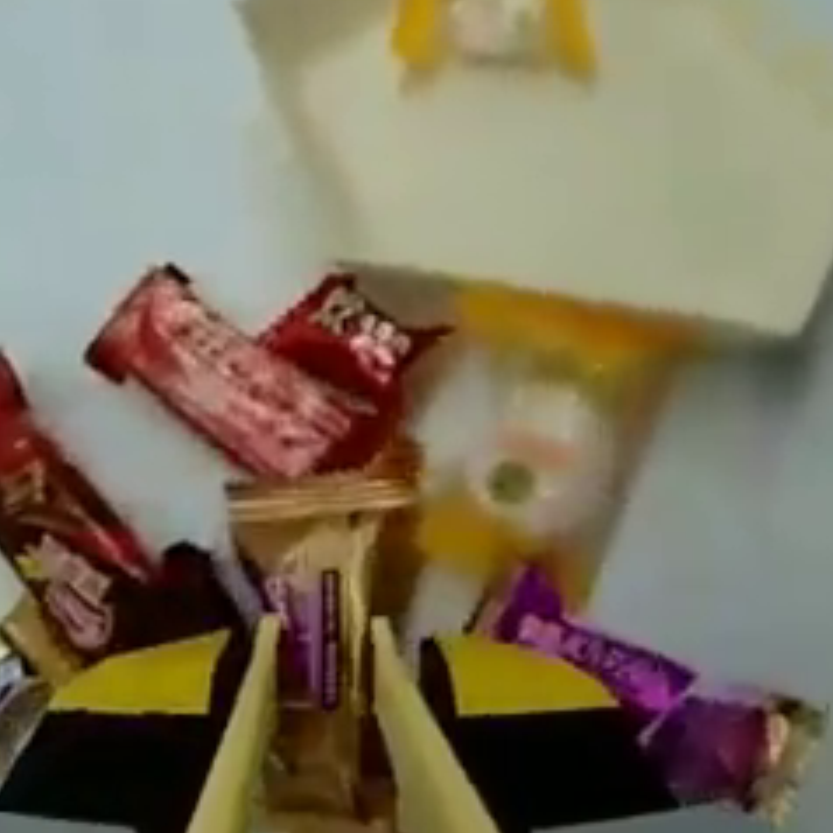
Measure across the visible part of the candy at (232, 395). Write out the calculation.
Actual size: about 2.4 cm
Edge pixels: (206, 434), (264, 351)
Size in the image = sqrt((264 - 206)^2 + (434 - 351)^2) = 101 px
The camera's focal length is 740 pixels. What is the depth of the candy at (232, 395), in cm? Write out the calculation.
Depth = focal length * actual size / size in the image = 740 * 2.4 / 101 = 17.6 cm
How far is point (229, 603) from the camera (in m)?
0.150
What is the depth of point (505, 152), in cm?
22.3
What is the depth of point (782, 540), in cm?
15.3
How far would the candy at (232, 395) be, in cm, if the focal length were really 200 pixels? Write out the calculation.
Depth = focal length * actual size / size in the image = 200 * 2.4 / 101 = 4.8 cm
